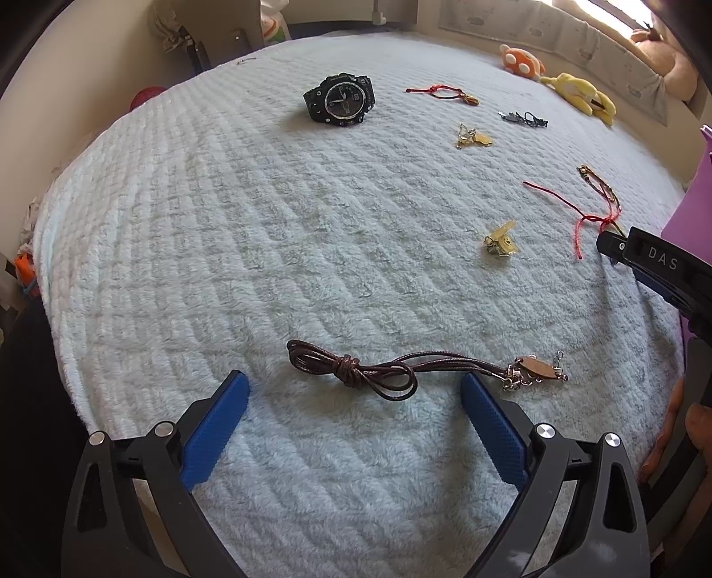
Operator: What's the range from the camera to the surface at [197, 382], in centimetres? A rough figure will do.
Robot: around 11 centimetres
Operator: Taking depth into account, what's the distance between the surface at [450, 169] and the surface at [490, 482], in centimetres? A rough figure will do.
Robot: around 20 centimetres
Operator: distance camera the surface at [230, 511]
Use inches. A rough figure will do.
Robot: around 3 inches
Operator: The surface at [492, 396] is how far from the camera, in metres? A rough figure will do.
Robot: around 0.08 metres
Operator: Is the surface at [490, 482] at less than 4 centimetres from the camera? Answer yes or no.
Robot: no
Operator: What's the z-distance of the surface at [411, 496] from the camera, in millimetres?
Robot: around 84 millimetres
